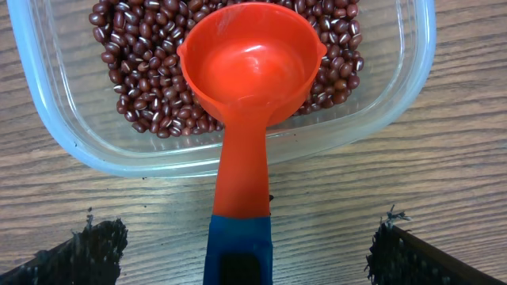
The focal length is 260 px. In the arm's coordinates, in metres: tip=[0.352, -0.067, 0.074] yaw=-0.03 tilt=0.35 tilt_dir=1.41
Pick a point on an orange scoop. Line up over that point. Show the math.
Orange scoop: pixel (252, 50)
Spot straight below the gripper: (250, 235)
Error right in the picture ≈ 0.002 m
Error up in the picture ≈ 0.077 m
Picture right, in the arm's axes = (cos(yaw), sin(yaw)) = (cos(-0.03), sin(-0.03)) = (1.000, -0.030)
Picture up, in the arm's axes = (-sin(yaw), cos(yaw)) = (0.030, 1.000)
Move = error right × picture right + error up × picture up = 0.002 × (1.000, -0.030) + 0.077 × (0.030, 1.000) = (0.004, 0.077) m
Target = tip + move = (0.352, -0.067) + (0.004, 0.077) = (0.356, 0.010) m
Distance to move = √(0.004² + 0.077²) = 0.077 m
Lined up before moving (within 0.02 m)? 0.077 ≥ 0.02, so no
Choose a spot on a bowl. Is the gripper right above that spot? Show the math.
Bowl: pixel (132, 158)
Spot straight below the gripper: (250, 235)
Error right in the picture ≈ -0.047 m
Error up in the picture ≈ 0.027 m
Picture right, in the arm's axes = (cos(yaw), sin(yaw)) = (cos(-0.03), sin(-0.03)) = (1.000, -0.030)
Picture up, in the arm's axes = (-sin(yaw), cos(yaw)) = (0.030, 1.000)
Move = error right × picture right + error up × picture up = -0.047 × (1.000, -0.030) + 0.027 × (0.030, 1.000) = (-0.046, 0.028) m
Target = tip + move = (0.352, -0.067) + (-0.046, 0.028) = (0.306, -0.039) m
Distance to move = √((-0.046)² + 0.028²) = 0.054 m
Lined up (within 0.02 m)? 0.054 ≥ 0.02, so no
